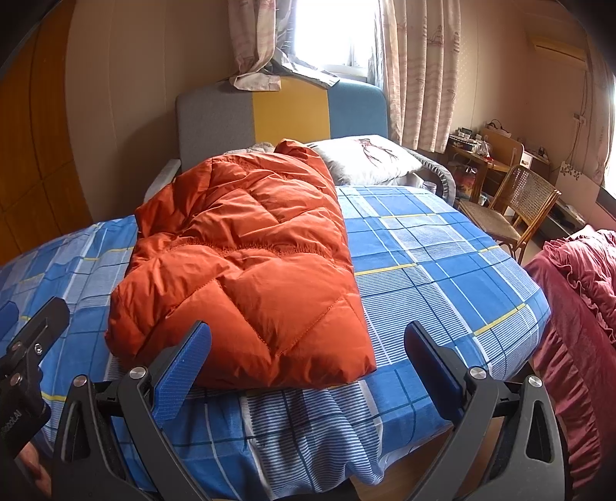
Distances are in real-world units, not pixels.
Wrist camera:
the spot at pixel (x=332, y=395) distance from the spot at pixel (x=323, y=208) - 0.184 meters
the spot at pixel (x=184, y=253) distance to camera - 0.163 meters
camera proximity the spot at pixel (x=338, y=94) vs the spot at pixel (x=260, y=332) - the spot at pixel (x=260, y=332)
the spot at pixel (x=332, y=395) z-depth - 0.195 meters
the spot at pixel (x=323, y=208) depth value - 0.239 meters
